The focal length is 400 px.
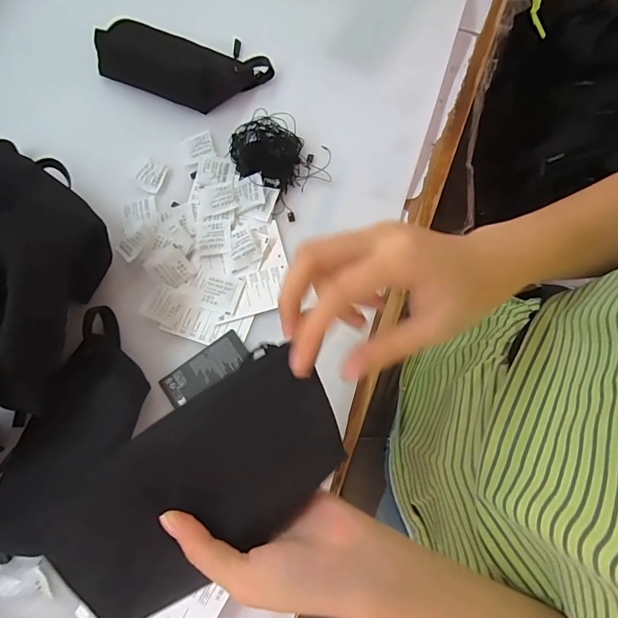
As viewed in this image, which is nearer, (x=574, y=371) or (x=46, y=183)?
(x=574, y=371)

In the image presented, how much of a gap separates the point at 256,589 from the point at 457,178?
609 mm

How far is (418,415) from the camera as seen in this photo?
38.8 centimetres

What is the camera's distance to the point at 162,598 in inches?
8.85

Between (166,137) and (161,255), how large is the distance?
0.521 feet

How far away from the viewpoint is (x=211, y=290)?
0.415 m

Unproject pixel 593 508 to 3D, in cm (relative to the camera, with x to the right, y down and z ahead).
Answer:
(15.2, 10.6, 21.3)

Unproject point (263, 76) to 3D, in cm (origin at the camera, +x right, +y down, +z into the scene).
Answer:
(-5.7, -28.7, 49.3)

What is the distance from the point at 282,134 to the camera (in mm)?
466

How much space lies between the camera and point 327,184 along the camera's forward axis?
45.4cm

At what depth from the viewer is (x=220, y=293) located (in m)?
0.415

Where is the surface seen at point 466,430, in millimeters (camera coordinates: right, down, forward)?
(128, 99, 326)

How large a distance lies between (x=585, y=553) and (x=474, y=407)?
13.4 cm

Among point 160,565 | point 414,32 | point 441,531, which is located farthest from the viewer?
point 414,32

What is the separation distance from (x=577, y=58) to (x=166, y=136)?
755 mm

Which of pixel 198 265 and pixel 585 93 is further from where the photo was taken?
pixel 585 93

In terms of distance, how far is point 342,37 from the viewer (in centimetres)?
52.7

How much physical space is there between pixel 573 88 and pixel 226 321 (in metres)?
0.785

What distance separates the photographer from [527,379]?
285mm

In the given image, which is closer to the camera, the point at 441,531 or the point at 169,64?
the point at 441,531

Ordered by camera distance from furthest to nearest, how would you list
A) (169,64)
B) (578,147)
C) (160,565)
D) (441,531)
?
(578,147) → (169,64) → (441,531) → (160,565)

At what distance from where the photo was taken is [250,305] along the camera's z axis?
1.365 feet

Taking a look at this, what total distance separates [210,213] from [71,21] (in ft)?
1.533
